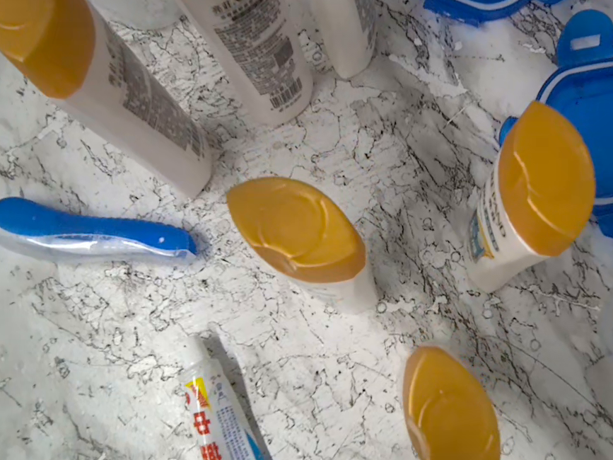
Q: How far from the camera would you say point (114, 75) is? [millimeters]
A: About 201 mm from the camera.
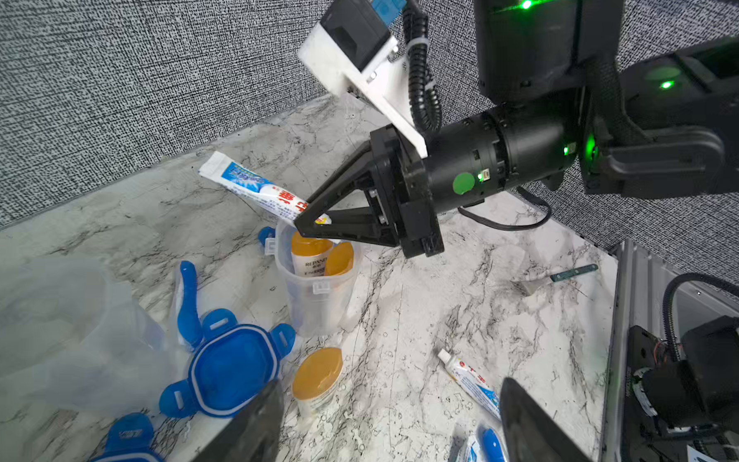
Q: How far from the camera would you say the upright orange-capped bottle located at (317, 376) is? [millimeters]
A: About 200 mm from the camera.
